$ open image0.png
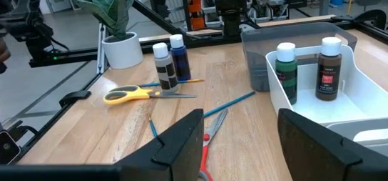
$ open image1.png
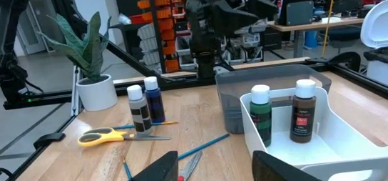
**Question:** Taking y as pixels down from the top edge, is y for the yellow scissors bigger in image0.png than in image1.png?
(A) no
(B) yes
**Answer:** A

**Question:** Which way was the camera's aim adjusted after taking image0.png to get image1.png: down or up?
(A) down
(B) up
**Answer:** B

